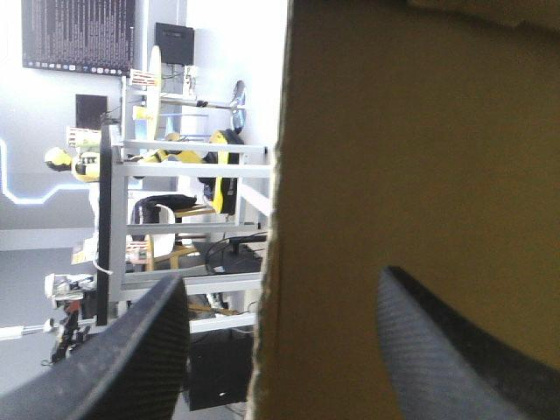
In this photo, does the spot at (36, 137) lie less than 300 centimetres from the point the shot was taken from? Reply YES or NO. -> NO
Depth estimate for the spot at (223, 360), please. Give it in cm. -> about 249 centimetres
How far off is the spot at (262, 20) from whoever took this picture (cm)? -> about 354 centimetres
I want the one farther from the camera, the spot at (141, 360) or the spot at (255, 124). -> the spot at (255, 124)
